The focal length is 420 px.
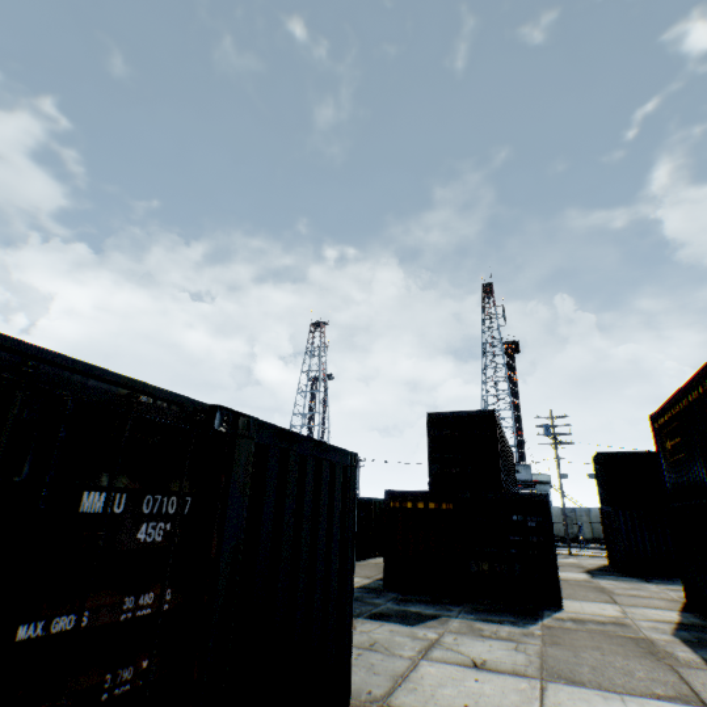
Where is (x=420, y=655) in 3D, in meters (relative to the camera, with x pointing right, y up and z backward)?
(1.15, -5.28, -7.33)

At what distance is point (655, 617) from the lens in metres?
11.0

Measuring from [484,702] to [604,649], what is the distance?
4.06 m

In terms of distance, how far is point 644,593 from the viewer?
48.0 feet

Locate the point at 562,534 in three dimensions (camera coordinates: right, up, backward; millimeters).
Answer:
(20924, -18421, -42400)

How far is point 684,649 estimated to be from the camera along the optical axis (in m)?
8.27

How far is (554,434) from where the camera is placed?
30.6 m

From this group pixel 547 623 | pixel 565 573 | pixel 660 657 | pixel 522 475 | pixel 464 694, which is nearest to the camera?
pixel 464 694

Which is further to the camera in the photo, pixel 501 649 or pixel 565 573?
pixel 565 573

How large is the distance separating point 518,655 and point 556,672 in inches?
34.1

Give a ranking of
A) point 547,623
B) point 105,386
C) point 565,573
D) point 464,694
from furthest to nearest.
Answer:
point 565,573 → point 547,623 → point 464,694 → point 105,386

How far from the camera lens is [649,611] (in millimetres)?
11653

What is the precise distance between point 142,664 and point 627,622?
478 inches

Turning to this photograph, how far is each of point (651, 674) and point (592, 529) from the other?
41323mm

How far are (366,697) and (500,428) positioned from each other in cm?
1390

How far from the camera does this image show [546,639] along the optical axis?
8.60 m

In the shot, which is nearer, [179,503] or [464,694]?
[179,503]

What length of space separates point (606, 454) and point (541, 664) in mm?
20429

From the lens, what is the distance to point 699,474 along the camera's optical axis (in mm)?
11600

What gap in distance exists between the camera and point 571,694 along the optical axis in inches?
234

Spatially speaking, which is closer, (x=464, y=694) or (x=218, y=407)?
(x=218, y=407)

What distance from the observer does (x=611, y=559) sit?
2307cm

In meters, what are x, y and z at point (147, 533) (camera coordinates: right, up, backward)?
(-1.27, -1.12, -2.60)
